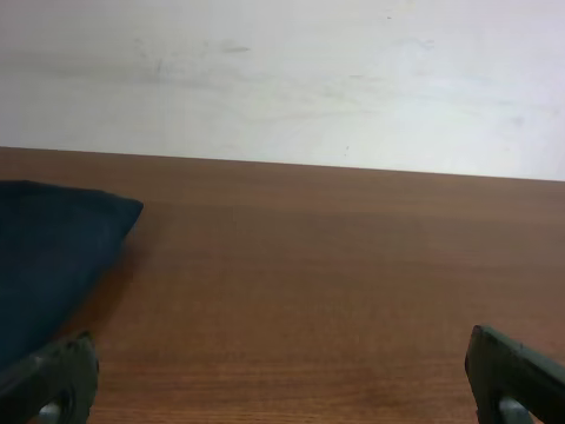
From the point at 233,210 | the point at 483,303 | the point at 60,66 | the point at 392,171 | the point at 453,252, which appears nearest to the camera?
the point at 483,303

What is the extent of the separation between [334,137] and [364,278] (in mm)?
288

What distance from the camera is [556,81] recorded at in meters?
0.575

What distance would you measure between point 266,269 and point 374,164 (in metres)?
0.328

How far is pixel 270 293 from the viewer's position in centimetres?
35.9

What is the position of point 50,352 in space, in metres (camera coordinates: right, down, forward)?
(-0.048, 0.029, 0.078)

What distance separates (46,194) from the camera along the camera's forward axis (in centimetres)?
40.2

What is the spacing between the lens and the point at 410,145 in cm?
62.1

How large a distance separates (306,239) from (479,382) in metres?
0.354

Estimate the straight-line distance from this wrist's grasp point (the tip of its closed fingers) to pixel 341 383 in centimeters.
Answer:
21.3

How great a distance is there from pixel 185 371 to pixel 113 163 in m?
0.402

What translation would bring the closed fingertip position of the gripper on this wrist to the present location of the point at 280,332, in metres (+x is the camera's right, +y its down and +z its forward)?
(-0.001, 0.067, 0.224)

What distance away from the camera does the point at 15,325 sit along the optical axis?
25.4 centimetres

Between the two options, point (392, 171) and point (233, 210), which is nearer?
point (233, 210)

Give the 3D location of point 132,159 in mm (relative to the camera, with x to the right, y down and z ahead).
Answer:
(-235, -82, 599)

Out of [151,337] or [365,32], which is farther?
[365,32]

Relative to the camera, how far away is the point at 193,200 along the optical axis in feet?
1.640

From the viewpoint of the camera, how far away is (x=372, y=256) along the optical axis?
425mm

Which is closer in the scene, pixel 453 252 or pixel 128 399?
pixel 128 399

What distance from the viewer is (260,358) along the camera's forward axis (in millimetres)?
295

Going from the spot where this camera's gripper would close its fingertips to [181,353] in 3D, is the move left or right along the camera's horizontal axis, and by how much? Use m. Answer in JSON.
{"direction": "left", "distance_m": 0.077}

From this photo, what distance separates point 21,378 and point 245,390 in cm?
22.4

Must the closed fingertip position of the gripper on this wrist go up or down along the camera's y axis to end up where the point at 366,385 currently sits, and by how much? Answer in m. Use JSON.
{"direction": "down", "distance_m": 0.095}

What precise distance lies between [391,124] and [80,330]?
1.650ft

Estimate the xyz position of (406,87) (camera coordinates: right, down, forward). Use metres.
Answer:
(0.187, -0.187, 0.573)

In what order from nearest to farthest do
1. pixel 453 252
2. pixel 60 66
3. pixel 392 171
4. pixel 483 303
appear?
pixel 483 303
pixel 453 252
pixel 60 66
pixel 392 171

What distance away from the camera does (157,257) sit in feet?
1.293
